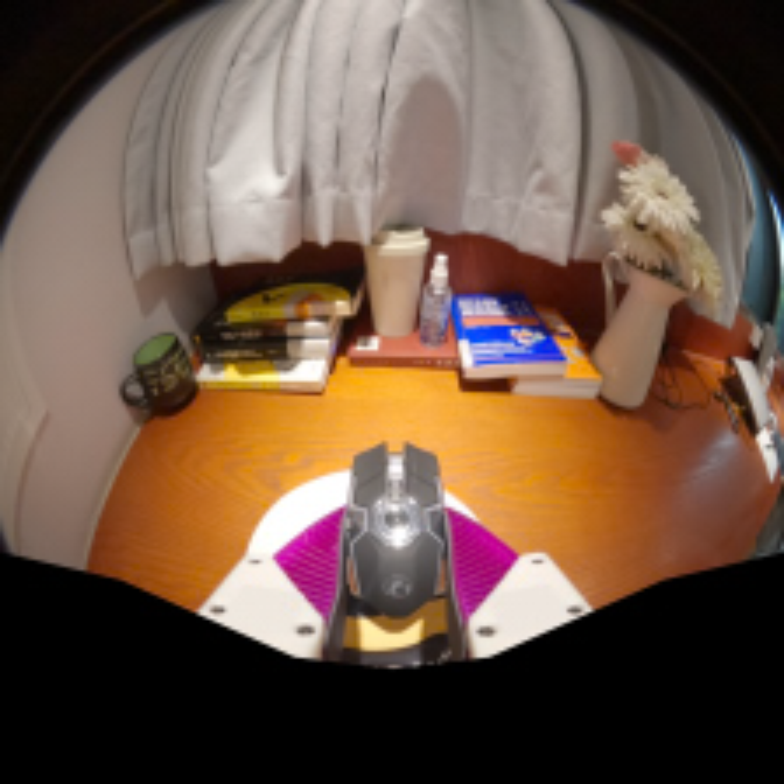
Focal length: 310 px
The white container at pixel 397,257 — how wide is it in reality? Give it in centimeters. Approximately 7.4cm
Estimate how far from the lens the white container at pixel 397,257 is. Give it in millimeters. Approximately 375mm
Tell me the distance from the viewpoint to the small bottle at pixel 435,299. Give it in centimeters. Approximately 40.1cm
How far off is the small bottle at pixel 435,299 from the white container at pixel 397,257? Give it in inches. Approximately 3.0in
